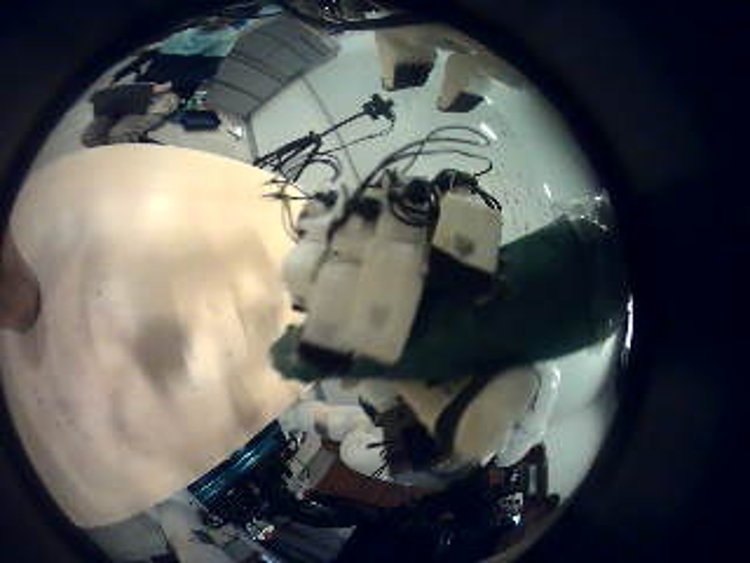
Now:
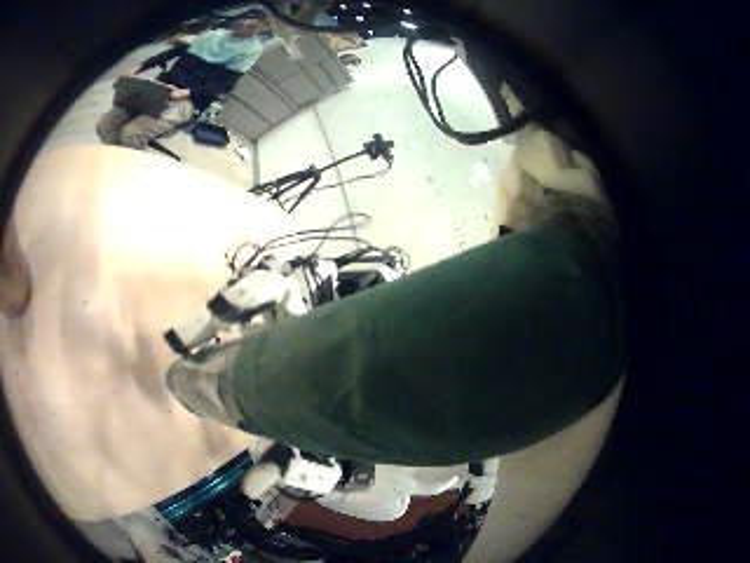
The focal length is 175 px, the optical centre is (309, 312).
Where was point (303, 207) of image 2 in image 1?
[308, 174]
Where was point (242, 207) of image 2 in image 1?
[250, 180]
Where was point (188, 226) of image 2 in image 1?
[195, 205]
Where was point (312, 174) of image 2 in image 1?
[313, 141]
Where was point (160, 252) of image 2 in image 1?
[171, 233]
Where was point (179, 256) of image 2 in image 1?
[190, 235]
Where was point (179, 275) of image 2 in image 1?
[193, 253]
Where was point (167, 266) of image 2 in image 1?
[180, 246]
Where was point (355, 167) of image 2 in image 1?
[356, 129]
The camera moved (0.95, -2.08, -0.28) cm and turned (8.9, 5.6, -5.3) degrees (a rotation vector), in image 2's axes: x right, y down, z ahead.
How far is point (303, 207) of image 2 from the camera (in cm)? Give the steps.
Match in image 1: (308, 174)
Lens distortion: too large to triangulate
Estimated depth ~ 124.5 cm
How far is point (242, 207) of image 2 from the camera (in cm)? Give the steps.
Match in image 1: (250, 180)
Lens distortion: too large to triangulate
Estimated depth ~ 48.6 cm
